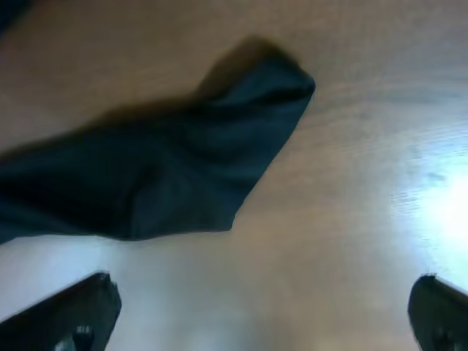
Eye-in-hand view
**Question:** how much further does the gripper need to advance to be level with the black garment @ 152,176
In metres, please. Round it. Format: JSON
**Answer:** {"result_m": 0.15}

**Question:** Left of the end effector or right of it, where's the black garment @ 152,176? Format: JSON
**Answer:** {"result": "left"}

